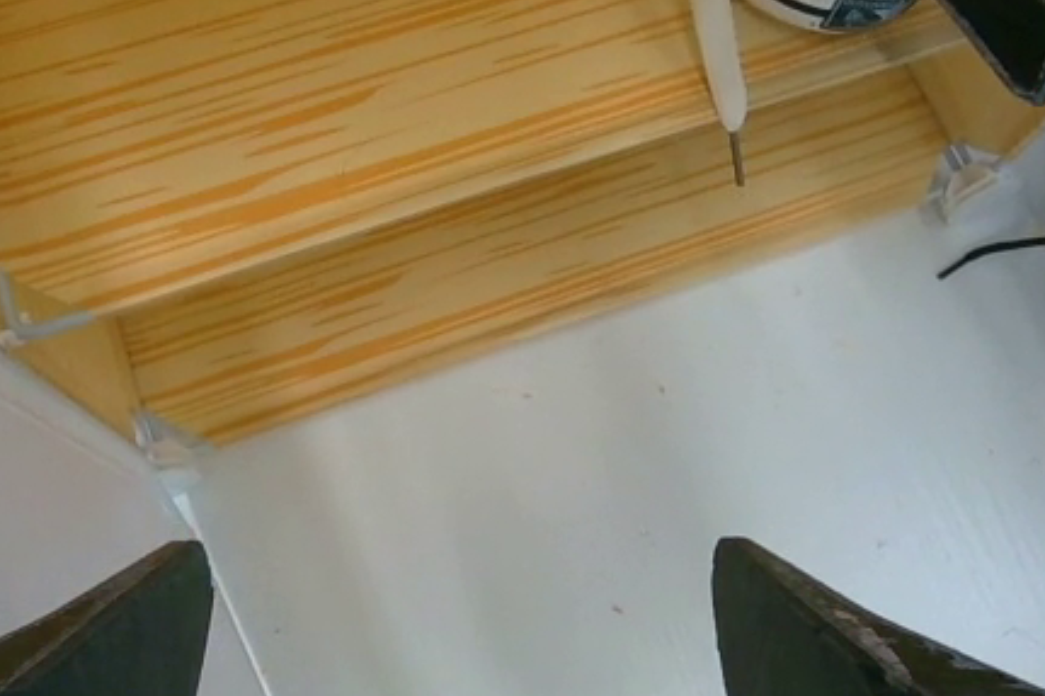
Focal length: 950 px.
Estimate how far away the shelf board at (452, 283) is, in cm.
45.0
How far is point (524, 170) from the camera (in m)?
0.291
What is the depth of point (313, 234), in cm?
28.7
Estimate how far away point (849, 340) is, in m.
0.445
